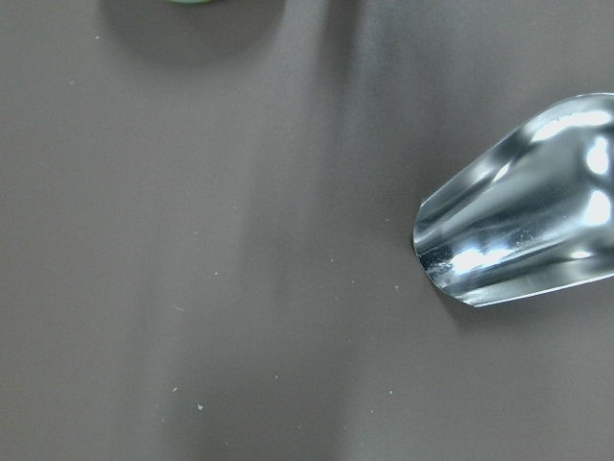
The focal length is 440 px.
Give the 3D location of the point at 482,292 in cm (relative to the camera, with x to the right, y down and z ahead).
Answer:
(10.8, 3.9, 27.3)

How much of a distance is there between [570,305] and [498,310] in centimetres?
4.4

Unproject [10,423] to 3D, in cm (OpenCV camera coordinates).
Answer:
(-19.5, 12.7, 28.8)

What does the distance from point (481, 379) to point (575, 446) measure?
0.217 ft

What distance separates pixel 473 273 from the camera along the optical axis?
0.889ft

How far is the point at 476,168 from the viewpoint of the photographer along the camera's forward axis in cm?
27.4

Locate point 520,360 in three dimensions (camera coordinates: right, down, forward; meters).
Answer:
(0.132, 0.081, 0.273)

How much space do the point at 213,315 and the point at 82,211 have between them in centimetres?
11.6

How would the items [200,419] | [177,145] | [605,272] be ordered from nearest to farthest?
[605,272], [200,419], [177,145]

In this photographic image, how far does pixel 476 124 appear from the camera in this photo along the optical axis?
29.2 centimetres

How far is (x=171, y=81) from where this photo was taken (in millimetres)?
310

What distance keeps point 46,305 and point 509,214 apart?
0.303 m

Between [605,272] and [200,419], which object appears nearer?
[605,272]

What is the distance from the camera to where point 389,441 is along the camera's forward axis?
271 millimetres

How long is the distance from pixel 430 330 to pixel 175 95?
0.764ft

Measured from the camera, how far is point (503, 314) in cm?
27.7

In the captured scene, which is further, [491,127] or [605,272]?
[491,127]

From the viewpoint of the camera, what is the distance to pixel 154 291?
0.293 meters

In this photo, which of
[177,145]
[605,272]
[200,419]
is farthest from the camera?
[177,145]

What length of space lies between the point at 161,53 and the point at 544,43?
26.3 cm

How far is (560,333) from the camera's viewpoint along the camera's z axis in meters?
0.273

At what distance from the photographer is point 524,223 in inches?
10.24

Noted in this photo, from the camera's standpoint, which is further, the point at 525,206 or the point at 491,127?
the point at 491,127
